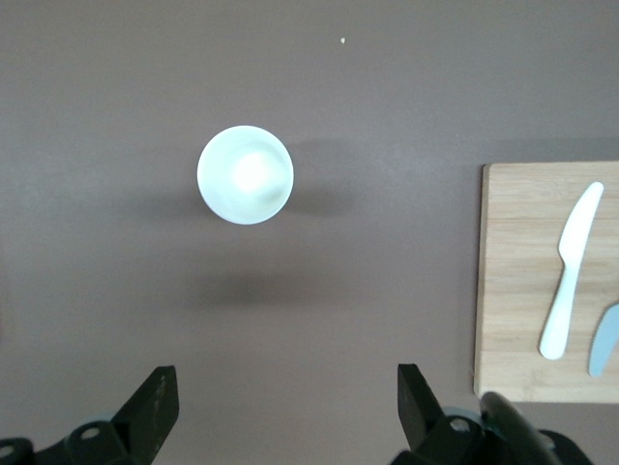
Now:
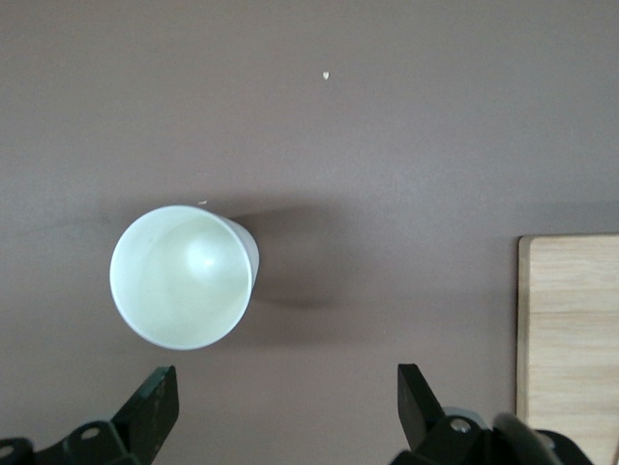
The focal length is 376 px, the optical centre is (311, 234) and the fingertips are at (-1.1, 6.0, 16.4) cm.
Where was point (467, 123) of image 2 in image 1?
[448, 78]
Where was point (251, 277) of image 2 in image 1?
[288, 187]
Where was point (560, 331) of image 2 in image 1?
[509, 233]
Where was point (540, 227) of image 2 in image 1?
[499, 157]
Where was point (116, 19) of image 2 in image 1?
out of view
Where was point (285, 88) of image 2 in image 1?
[312, 50]
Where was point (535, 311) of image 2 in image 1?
[491, 217]
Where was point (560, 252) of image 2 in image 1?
[511, 174]
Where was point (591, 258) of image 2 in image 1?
[533, 178]
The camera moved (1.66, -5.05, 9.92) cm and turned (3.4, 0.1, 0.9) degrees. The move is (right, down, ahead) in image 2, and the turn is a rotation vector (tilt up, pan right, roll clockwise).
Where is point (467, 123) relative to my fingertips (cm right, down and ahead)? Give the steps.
Match in image 1: (448, 78)
Lens distortion: small
Without the rotation = (448, 78) rotated by (-3.4, -0.1, -0.9) degrees = (442, 102)
Shift in x = 442 - 467 = -25 px
Pixels from centre = 442 - 311 = 131 px
Depth = (focal length * move right - pixels from centre * move ahead) / shift = (376 * 1.66 - 131 * 9.92) / (-25) = (624.16 - 1299.52) / (-25) = -675.36 / (-25) = 27.0 cm
Right of the camera = (x - centre x) * depth / focal length = (467 - 311) * 27.0 / 376 = 11.2 cm
Down from the camera = (y - centre y) * depth / focal length = (123 - 234) * 27.0 / 376 = -8.0 cm
From the fingertips = (right, down, depth) - fingertips = (11.2, -8.0, 27.0) - (-1.1, 6.0, 16.4) = (12.3, -14.0, 10.6) cm
Would the fingertips close on that exact spot? no
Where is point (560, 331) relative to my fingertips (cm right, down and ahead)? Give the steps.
Match in image 1: (509, 233)
Lens distortion: small
Without the rotation = (509, 233) rotated by (-3.4, -0.1, -0.9) degrees = (509, 252)
Shift in y = 252 - 331 = -79 px
Pixels from centre = 252 - 234 = 18 px
Depth = (focal length * move down - pixels from centre * move ahead) / shift = (376 * (-5.05) - 18 * 9.92) / (-79) = (-1898.8 - 178.56) / (-79) = -2077.36 / (-79) = 26.3 cm
Right of the camera: about 17.6 cm
Down from the camera: about 6.9 cm
From the fingertips = (right, down, depth) - fingertips = (17.6, 6.9, 26.3) - (-1.1, 6.0, 16.4) = (18.7, 0.9, 9.9) cm
Would the fingertips close on that exact spot? no
